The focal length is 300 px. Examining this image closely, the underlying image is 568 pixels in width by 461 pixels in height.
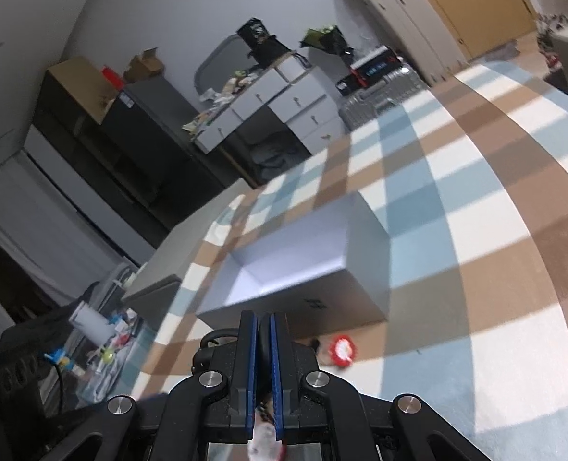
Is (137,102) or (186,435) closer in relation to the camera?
(186,435)

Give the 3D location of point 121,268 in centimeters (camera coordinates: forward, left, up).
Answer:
(177.2, 108.9, -24.9)

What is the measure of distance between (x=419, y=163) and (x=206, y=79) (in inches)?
85.82

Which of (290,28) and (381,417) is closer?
(381,417)

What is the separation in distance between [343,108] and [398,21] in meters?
0.60

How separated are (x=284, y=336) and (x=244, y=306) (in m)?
0.16

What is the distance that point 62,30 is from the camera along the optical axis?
1.66 meters

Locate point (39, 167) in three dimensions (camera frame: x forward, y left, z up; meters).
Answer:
(2.516, 2.817, 0.779)

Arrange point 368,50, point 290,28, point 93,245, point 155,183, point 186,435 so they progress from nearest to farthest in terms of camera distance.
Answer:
point 186,435 < point 368,50 < point 290,28 < point 155,183 < point 93,245

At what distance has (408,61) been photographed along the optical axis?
138.8cm

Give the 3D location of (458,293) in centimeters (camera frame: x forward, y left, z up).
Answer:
(18.0, -12.4, -4.3)

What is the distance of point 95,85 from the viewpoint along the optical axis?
2.10 m

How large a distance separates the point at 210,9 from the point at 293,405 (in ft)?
8.01

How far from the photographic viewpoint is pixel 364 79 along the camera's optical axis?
1.29 meters

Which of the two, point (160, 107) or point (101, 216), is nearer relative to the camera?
point (160, 107)

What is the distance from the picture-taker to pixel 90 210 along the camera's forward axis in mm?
2784

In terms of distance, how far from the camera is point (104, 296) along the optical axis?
5.218 feet

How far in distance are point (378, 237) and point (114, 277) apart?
1.90m

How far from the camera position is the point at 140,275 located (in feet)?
2.79

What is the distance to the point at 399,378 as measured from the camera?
0.544 feet

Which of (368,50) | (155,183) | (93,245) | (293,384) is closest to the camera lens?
(293,384)

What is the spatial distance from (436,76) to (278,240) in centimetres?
153.8

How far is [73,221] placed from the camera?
2.87m
